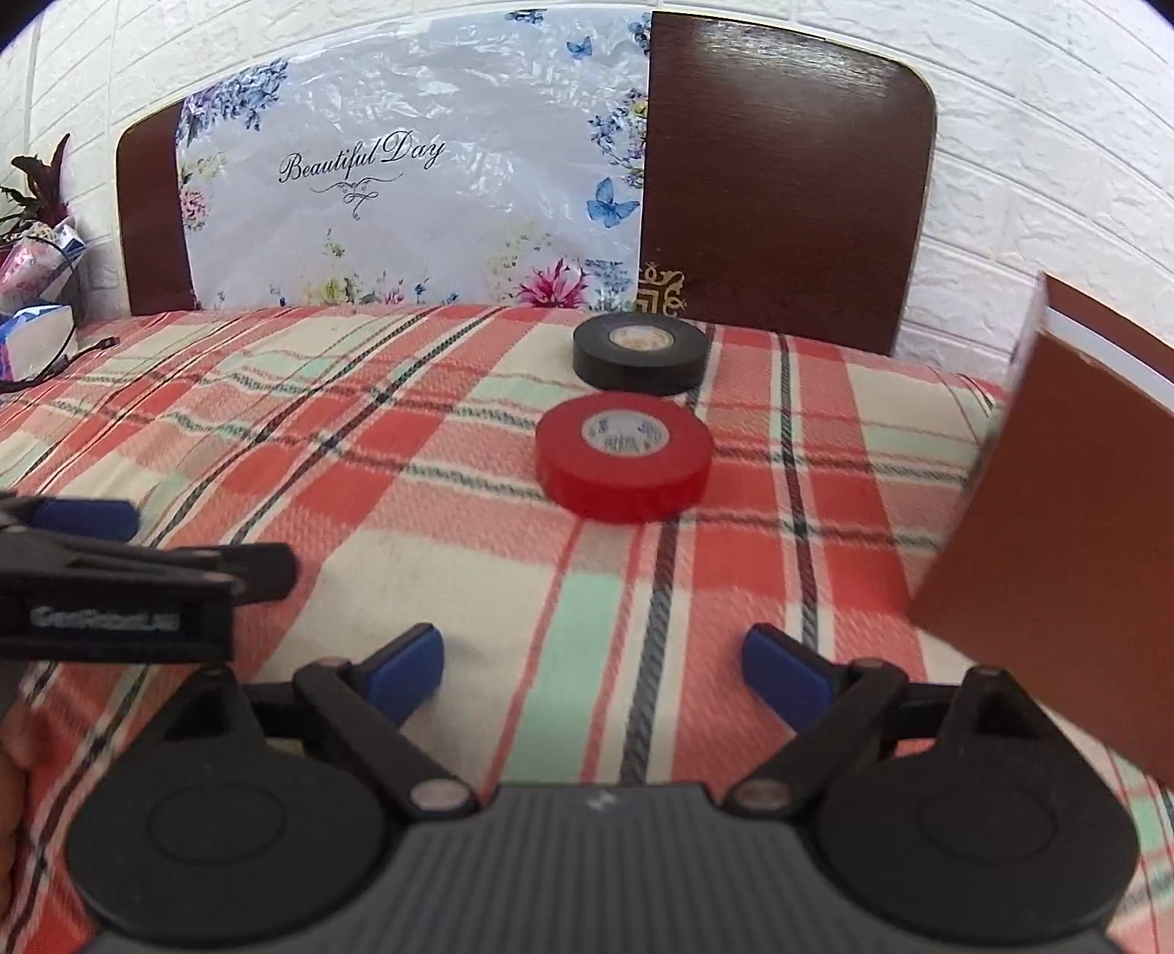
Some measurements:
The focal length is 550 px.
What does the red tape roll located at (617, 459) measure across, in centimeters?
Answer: 6.8 centimeters
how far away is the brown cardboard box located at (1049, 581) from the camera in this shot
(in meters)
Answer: 0.117 meters
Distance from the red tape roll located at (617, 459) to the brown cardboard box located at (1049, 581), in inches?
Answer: 6.2 inches
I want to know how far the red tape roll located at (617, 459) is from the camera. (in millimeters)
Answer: 205 millimeters
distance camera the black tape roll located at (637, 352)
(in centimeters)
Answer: 28.0 centimeters
